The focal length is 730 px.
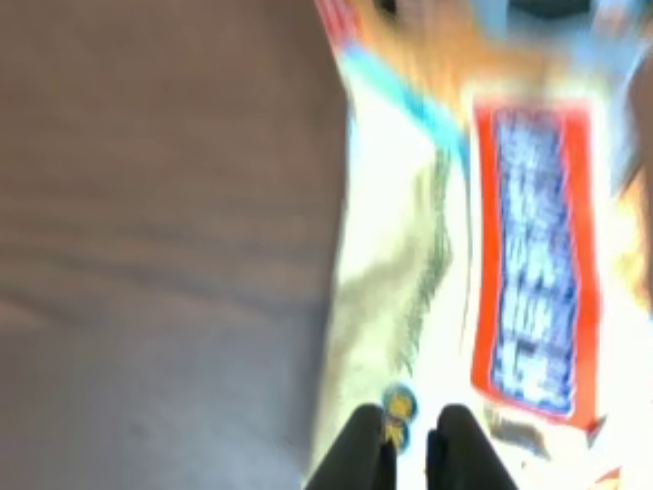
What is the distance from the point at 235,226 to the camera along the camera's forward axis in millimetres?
257

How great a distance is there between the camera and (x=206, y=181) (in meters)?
0.26

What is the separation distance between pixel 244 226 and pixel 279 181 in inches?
0.78

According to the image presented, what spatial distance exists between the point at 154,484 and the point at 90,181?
10.9 cm

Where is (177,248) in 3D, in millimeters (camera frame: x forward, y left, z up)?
(259, 51, -1)

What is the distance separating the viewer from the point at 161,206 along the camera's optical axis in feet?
0.84

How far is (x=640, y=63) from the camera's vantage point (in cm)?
24.1

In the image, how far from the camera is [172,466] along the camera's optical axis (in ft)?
0.88

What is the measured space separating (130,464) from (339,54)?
0.16 m

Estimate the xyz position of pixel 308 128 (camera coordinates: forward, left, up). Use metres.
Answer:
(0.252, 0.006, 0.041)

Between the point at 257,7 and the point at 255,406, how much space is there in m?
0.14

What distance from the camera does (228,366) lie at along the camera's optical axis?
264 millimetres

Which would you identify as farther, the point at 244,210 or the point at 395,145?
the point at 244,210

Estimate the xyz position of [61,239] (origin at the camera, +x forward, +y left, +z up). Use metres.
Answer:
(0.259, 0.090, 0.003)

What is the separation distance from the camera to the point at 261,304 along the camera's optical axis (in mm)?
260

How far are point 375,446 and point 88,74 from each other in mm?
206

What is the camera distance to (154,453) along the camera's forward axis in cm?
26.8

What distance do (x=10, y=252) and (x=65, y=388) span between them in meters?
0.05

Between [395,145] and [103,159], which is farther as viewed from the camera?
[103,159]

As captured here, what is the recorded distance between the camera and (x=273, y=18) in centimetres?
24.7
